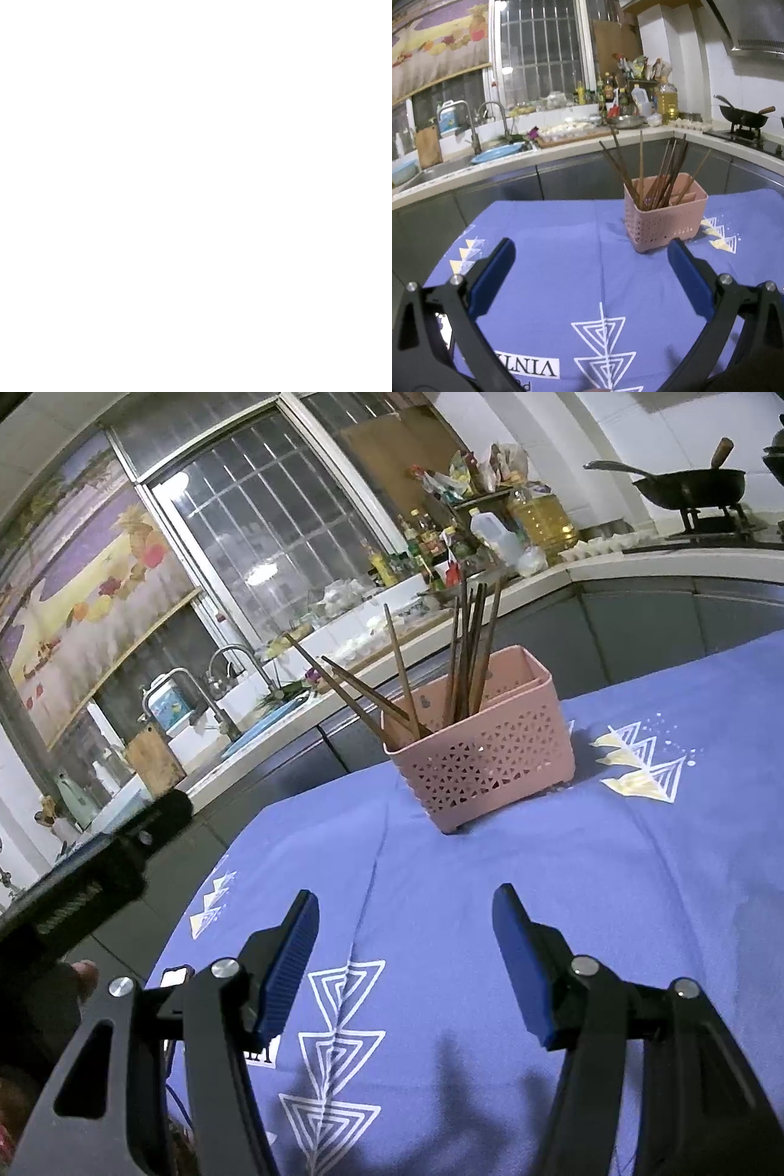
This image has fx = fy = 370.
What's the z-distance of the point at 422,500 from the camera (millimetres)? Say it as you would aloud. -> One thousand one hundred two millimetres
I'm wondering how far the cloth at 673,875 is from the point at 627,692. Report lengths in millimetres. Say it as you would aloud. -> Two hundred ninety-nine millimetres
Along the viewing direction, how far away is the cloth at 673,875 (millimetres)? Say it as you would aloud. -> One hundred ninety-five millimetres
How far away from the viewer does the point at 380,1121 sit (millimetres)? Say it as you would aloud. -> One hundred sixty-seven millimetres
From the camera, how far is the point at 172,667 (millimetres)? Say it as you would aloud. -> One thousand two hundred fifty-five millimetres
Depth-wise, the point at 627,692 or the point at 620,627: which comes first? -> The point at 627,692
